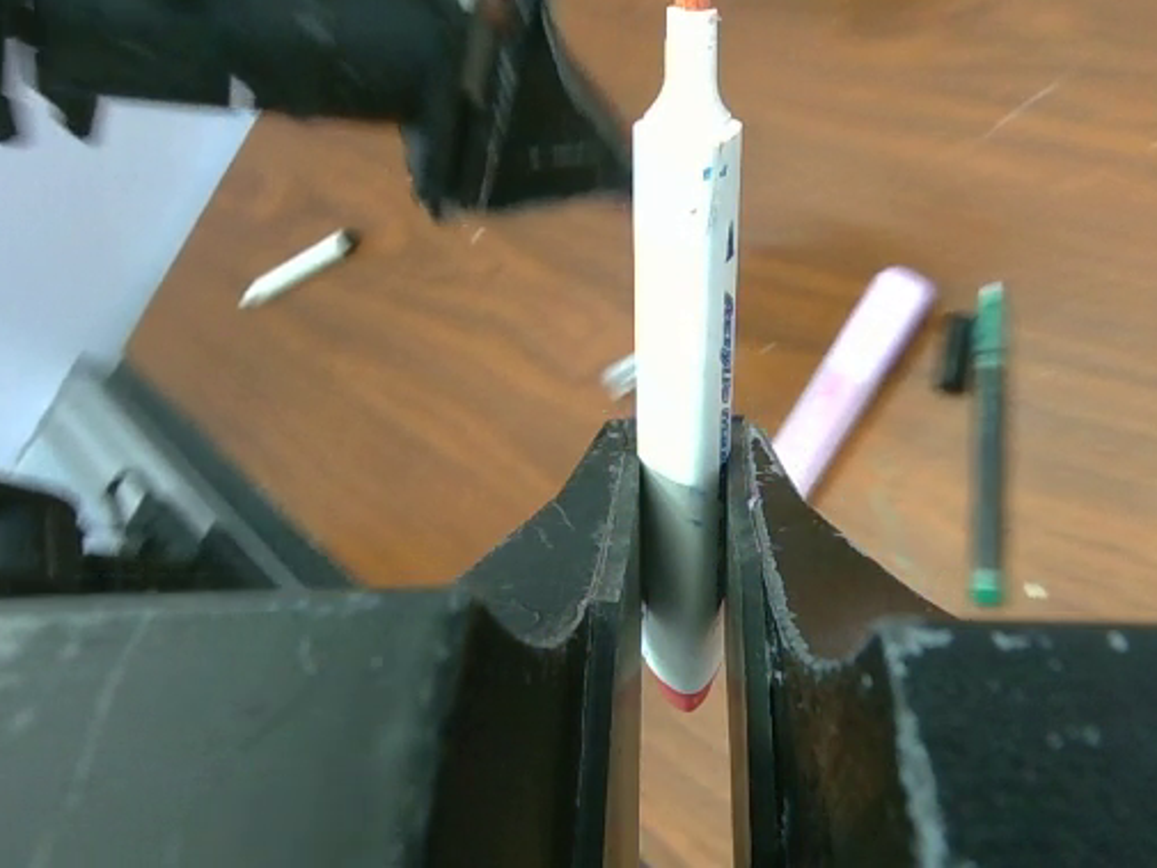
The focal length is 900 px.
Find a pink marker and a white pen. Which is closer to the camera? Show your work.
Pink marker: at (883, 324), depth ~ 35.2 cm
White pen: at (688, 136), depth ~ 9.9 cm
Depths: 9.9 < 35.2
Closer to the camera: white pen
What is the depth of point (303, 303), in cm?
58.5
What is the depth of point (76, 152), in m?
0.65
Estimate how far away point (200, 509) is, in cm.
56.1
